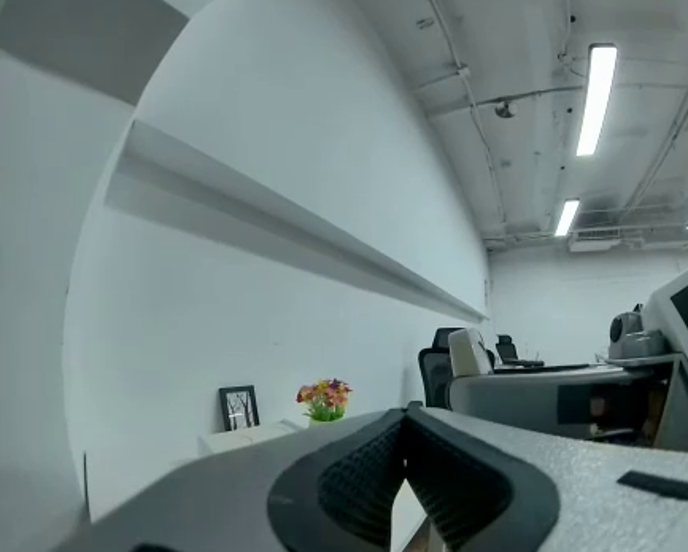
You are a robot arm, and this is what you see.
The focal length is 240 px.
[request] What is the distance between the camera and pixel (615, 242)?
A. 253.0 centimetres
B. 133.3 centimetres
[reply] A
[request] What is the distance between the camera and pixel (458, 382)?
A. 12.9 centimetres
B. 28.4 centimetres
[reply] A
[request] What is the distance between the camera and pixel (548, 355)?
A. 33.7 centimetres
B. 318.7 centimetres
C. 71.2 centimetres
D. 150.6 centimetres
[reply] B
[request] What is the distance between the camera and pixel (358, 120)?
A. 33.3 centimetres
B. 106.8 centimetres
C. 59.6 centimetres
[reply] B
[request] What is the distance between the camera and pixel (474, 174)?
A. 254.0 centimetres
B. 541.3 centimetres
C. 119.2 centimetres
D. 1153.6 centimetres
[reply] A
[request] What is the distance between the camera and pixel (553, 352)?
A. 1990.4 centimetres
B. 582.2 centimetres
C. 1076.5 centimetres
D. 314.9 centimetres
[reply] D
